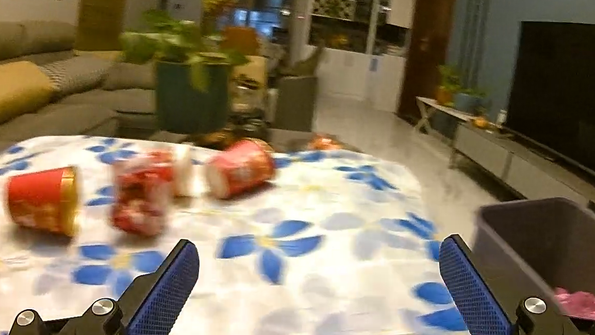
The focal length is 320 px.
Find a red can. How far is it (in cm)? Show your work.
Position in the image: (244, 166)
Endpoints: (207, 184), (271, 152)
Apparent size = sqrt((271 - 207)**2 + (184 - 152)**2) = 72 px
Actual size ~ 9.7 cm
Depth = focal length * actual size / apparent size = 320 * 9.7 / 72 = 43.1 cm
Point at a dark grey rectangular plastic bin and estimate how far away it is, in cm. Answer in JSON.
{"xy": [545, 243], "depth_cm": 38.7}
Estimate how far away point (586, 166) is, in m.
1.30
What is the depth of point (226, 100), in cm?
66.4
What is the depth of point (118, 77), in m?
1.77
